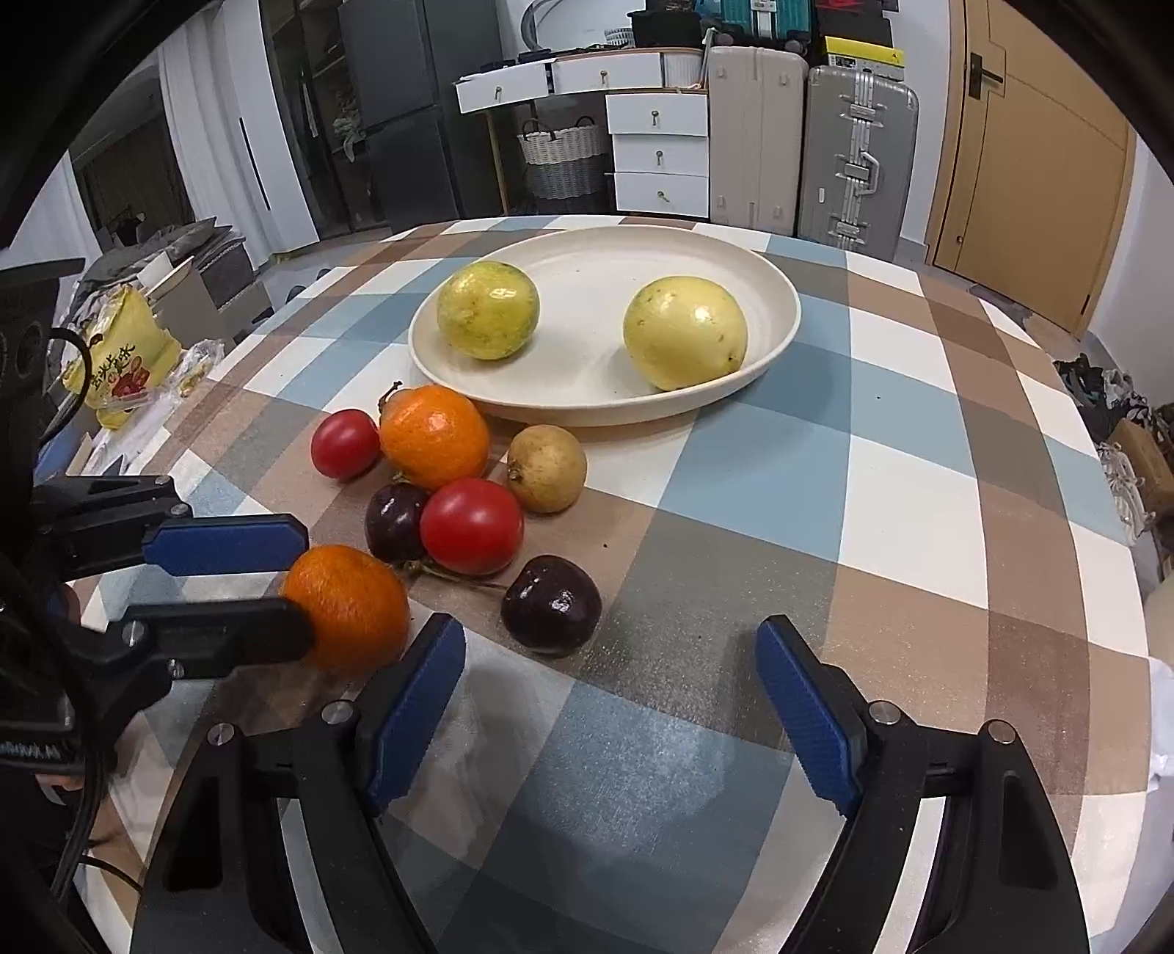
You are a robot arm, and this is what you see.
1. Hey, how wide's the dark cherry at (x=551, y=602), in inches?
About 1.0 in across.
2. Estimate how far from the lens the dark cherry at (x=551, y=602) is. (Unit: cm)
11.5 cm.
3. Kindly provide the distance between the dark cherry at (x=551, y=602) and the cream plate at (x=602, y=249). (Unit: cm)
25.2 cm
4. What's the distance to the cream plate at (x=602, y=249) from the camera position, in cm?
26.8 cm or so.
